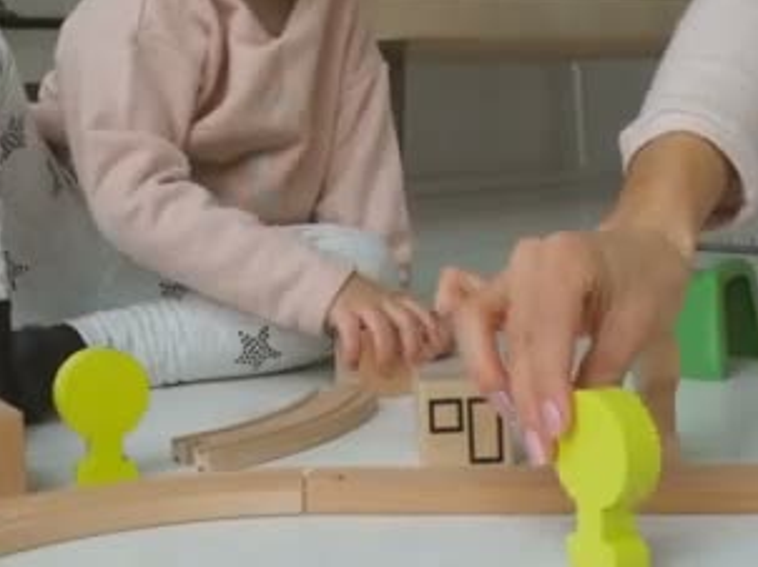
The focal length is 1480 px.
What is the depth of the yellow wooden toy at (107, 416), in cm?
70.3
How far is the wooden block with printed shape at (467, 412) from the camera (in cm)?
67.1
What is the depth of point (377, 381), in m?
0.882
